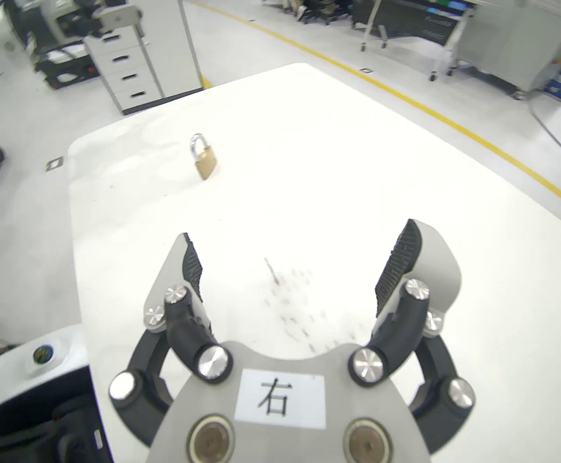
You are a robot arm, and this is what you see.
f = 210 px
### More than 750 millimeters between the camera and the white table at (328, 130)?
no

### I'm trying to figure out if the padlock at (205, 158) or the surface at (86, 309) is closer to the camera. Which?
the surface at (86, 309)

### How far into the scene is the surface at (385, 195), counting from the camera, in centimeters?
around 29.4 centimeters

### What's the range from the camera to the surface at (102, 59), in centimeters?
around 145.6 centimeters

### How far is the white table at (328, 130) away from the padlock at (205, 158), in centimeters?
around 22.6 centimeters

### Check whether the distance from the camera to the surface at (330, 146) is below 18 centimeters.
no

